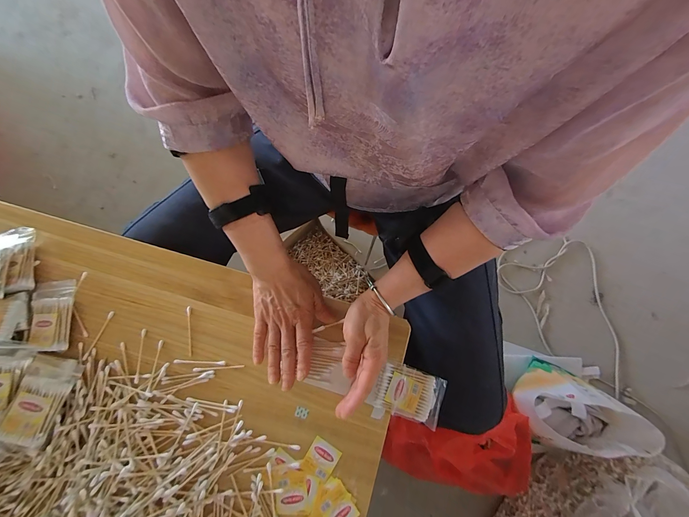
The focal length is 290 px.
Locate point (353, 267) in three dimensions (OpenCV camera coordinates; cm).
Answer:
(3.0, 2.7, 91.2)

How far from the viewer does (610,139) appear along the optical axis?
20.9 cm

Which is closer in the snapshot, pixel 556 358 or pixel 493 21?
pixel 493 21

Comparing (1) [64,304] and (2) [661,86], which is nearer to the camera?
(2) [661,86]

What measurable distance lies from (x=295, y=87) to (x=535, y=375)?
885 mm

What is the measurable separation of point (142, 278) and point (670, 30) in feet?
1.843

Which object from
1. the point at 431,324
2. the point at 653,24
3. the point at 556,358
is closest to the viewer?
the point at 653,24

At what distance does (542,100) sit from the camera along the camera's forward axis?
206mm

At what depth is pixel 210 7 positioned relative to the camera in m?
0.192

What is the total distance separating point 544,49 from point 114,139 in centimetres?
129.6

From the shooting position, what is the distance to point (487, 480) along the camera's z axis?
703mm

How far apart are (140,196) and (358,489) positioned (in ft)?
3.494

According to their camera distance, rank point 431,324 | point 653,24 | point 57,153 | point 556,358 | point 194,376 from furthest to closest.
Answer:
point 57,153, point 556,358, point 431,324, point 194,376, point 653,24

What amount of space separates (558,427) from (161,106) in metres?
0.949

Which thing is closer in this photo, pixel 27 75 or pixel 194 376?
pixel 194 376

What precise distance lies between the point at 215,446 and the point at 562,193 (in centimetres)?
48.4

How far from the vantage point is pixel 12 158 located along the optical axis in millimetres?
980

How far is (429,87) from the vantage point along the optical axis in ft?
0.590

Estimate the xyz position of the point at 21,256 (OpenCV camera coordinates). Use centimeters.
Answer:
(-46.4, -0.4, 42.1)

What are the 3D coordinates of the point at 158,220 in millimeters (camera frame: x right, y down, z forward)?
(-302, -63, 475)

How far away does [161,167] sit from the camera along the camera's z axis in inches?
39.88

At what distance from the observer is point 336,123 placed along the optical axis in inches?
9.70

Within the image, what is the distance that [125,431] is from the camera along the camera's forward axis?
37.6 cm
